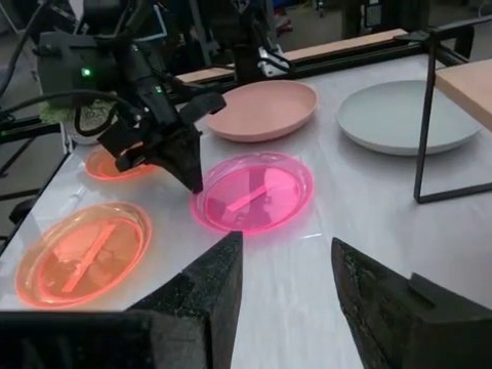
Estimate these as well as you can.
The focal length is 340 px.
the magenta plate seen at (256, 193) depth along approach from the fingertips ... 304 mm
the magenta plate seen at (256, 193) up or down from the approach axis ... down
